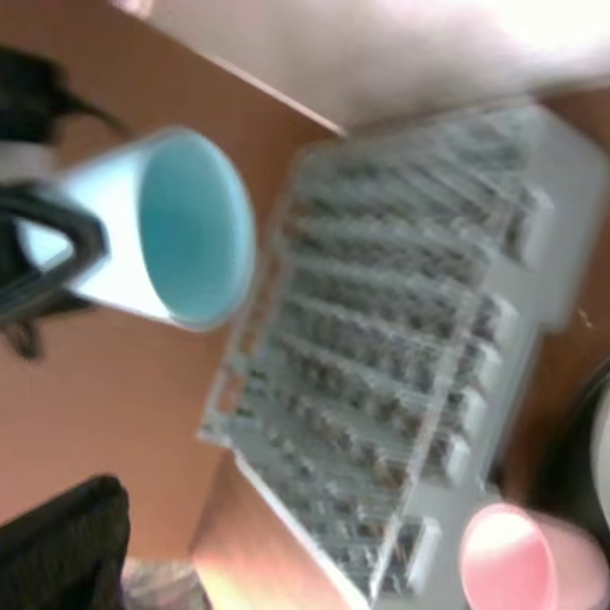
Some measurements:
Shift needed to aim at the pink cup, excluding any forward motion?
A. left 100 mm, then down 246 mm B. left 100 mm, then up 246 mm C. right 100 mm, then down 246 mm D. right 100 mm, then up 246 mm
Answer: C. right 100 mm, then down 246 mm
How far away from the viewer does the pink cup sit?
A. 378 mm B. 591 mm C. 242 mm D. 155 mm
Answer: A. 378 mm
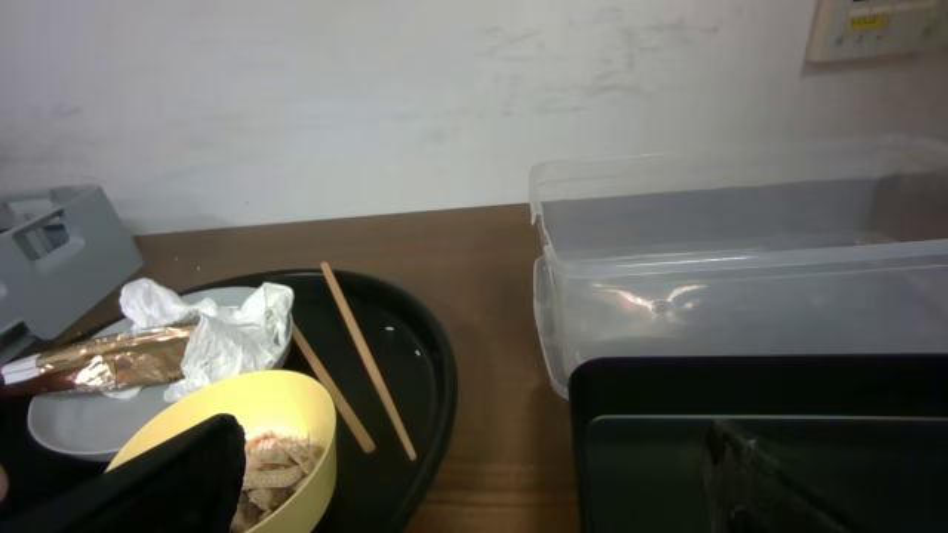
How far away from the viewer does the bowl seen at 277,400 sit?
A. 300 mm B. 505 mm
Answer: A. 300 mm
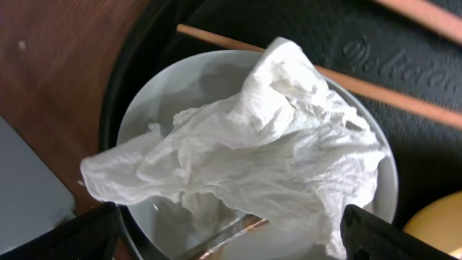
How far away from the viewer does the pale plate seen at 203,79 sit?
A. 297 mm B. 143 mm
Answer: B. 143 mm
